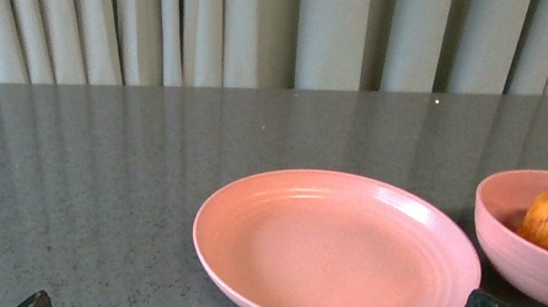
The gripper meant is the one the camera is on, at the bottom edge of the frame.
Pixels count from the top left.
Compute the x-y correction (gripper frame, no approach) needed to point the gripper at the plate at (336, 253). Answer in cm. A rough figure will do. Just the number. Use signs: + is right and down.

(9, 15)

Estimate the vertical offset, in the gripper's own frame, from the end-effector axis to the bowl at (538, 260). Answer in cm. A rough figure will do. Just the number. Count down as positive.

10

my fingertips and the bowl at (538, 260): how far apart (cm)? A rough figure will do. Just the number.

26

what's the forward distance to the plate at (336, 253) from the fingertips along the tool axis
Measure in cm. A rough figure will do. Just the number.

22

